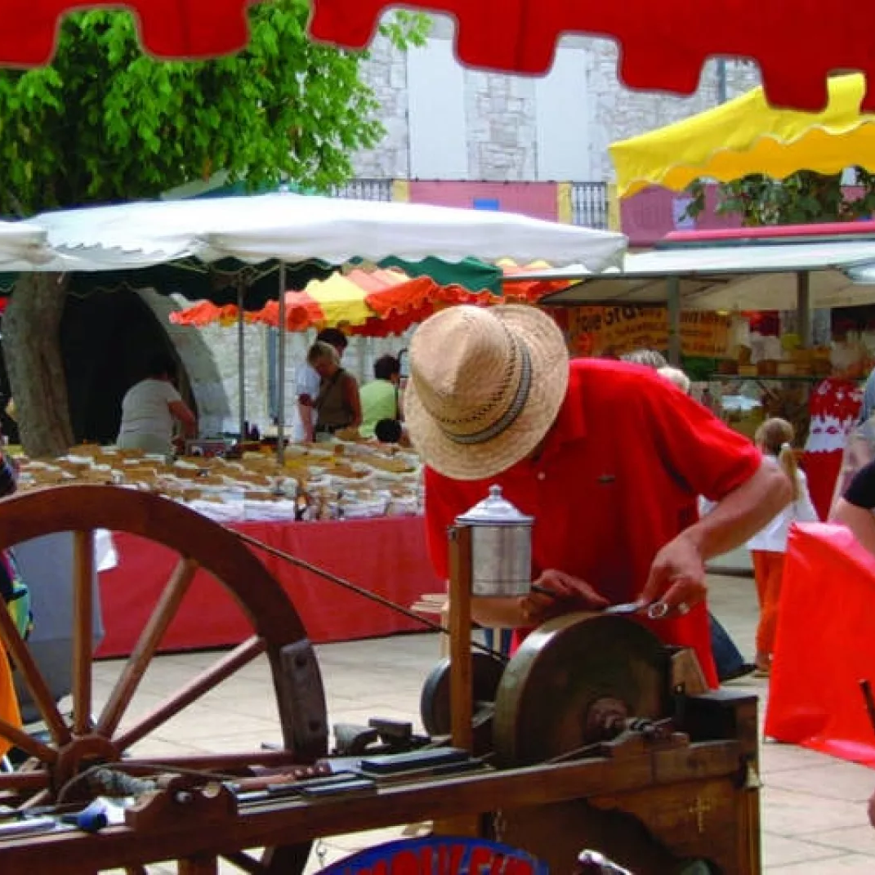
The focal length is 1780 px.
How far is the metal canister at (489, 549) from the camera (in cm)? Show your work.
Edges: (493, 485), (493, 597)
Physical size: about 21.1 cm
Size in the image = 597 - 485 = 112 px
Depth = focal length * physical size / size in the image = 1780 * 21.1 / 112 = 335.3 cm
